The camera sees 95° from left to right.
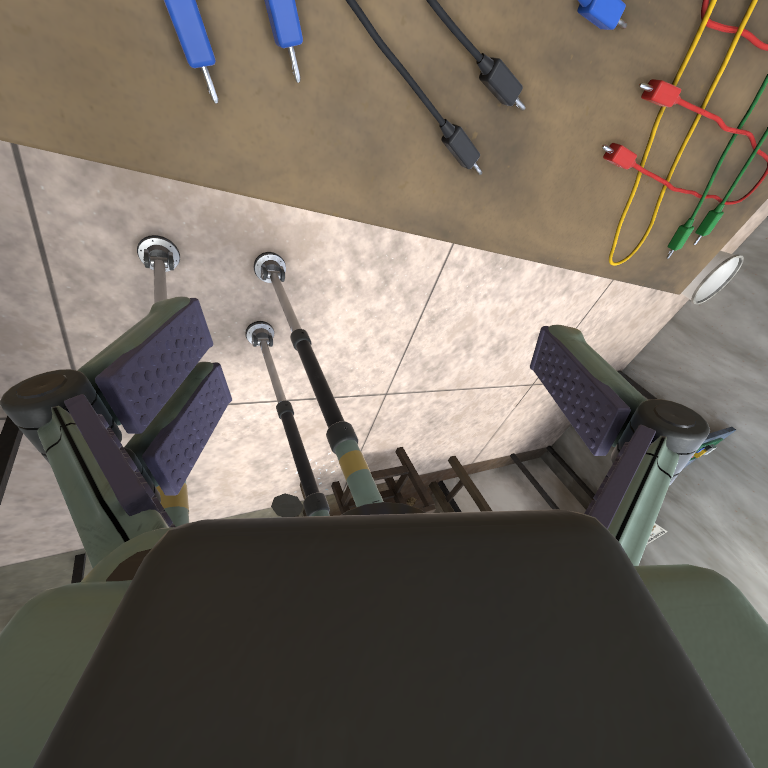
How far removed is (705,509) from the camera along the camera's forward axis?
98.33 inches

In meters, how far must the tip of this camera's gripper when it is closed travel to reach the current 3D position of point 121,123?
0.171

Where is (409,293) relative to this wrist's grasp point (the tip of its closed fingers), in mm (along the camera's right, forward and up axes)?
(106, 1274, 354)

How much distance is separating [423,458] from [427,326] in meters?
1.209

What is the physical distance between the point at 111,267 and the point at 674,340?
337.1 cm

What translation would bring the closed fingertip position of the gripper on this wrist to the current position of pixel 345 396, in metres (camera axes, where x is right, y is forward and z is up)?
(-0.183, 1.541, -0.073)

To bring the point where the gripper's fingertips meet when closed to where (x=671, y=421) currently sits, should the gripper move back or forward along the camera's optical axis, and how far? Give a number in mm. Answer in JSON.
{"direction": "back", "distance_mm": 49}

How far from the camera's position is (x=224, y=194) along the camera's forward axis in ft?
3.011

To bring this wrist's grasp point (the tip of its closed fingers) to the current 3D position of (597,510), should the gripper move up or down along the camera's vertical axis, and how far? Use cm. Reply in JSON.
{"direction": "down", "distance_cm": 3.7}

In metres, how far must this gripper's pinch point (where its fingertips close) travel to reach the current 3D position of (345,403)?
1.591

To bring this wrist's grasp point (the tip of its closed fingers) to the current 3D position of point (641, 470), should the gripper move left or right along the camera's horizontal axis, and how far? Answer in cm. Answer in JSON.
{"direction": "right", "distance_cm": 5.7}

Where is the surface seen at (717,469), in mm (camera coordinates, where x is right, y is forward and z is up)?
(2342, 2434, -600)

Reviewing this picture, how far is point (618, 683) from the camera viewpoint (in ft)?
0.053

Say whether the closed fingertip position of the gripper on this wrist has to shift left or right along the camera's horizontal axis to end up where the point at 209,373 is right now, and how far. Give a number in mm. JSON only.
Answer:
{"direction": "left", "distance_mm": 61}

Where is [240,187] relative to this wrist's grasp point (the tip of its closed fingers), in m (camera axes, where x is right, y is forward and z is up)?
(-0.082, 0.073, 0.103)

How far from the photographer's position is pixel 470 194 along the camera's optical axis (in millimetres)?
271

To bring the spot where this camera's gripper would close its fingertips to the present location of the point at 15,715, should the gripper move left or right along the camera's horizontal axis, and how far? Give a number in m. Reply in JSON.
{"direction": "left", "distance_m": 0.030}

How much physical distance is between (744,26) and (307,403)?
4.972ft

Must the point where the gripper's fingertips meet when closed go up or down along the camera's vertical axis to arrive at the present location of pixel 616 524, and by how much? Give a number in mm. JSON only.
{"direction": "down", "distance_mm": 39}

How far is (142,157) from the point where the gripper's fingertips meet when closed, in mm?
166
